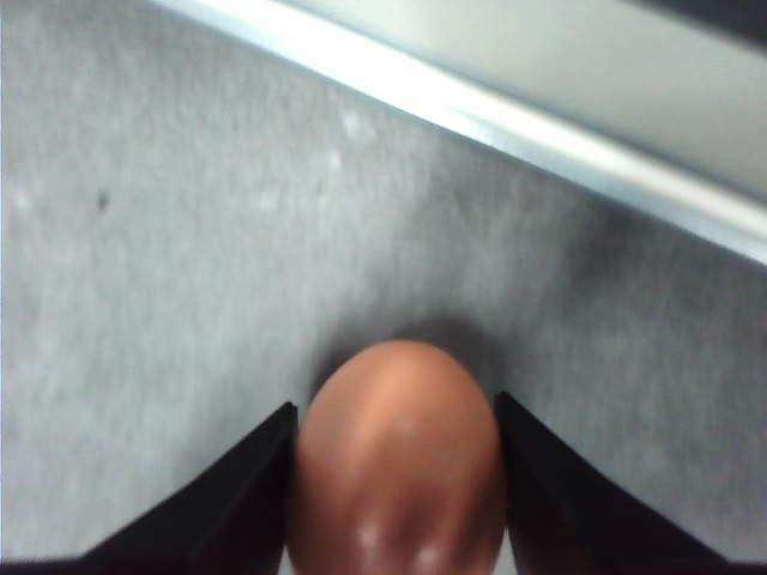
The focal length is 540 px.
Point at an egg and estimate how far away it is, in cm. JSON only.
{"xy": [398, 490], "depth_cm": 8.9}
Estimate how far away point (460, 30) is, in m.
0.109
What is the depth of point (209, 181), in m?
0.137
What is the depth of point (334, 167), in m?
0.136
